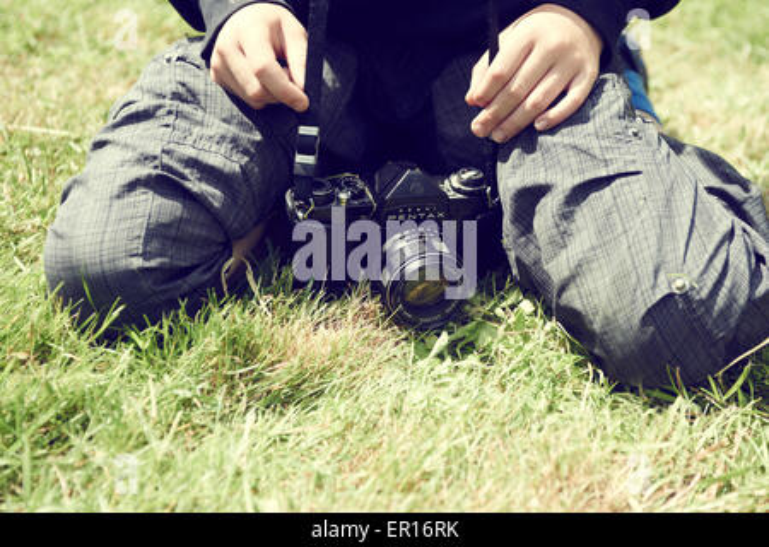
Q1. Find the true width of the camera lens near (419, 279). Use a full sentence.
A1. The width across the camera lens near (419, 279) works out to 63 millimetres.

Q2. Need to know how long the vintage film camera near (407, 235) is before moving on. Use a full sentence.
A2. The maximum extent of the vintage film camera near (407, 235) is roughly 142 millimetres.

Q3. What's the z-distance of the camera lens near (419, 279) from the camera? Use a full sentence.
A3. The estimated depth of the camera lens near (419, 279) from the camera is 656 millimetres.

